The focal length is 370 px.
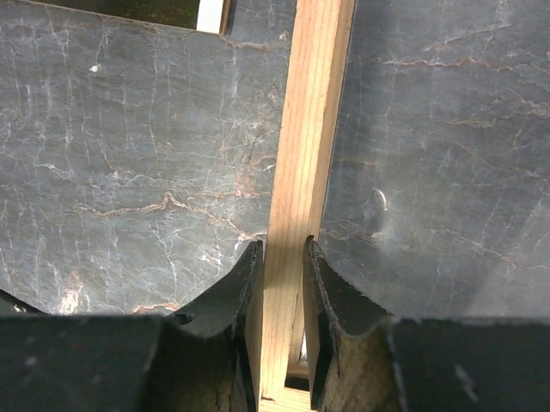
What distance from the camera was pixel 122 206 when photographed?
21.8cm

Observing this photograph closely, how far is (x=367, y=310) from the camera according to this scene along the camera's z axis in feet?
0.259

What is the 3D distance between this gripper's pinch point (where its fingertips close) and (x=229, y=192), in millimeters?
64

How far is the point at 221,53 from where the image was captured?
187 millimetres

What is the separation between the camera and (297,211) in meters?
0.139

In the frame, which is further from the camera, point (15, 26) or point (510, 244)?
point (15, 26)

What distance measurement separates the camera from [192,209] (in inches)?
8.17

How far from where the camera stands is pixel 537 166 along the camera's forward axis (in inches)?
6.44

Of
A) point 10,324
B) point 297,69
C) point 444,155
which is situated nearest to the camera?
point 10,324

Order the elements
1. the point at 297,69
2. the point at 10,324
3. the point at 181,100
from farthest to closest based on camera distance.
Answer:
the point at 181,100, the point at 297,69, the point at 10,324

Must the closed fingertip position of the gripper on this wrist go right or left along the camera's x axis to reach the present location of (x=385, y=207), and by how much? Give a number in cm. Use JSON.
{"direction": "right", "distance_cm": 5.1}

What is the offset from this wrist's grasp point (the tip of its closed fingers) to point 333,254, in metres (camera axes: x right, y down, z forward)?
(0.027, 0.008, 0.044)

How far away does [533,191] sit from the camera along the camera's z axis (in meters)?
0.166

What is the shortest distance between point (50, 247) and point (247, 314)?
207 mm

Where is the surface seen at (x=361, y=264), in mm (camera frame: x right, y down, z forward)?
(45, 31, 191)

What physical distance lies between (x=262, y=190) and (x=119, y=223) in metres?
0.090

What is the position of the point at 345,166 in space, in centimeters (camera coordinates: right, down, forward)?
(3.5, -1.9, 18.4)

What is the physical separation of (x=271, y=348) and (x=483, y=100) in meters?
0.143

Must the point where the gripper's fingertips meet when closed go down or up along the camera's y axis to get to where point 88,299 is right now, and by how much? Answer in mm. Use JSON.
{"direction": "down", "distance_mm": 42}

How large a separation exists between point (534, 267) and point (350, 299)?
137 mm

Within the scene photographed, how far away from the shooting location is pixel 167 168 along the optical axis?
206 mm

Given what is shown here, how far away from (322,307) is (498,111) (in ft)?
0.451

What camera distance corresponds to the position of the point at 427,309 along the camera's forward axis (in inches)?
7.39

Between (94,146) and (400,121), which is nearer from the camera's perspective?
(400,121)

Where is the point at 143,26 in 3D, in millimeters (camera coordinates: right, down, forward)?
(-68, -93, 193)

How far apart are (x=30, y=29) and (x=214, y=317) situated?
0.218m
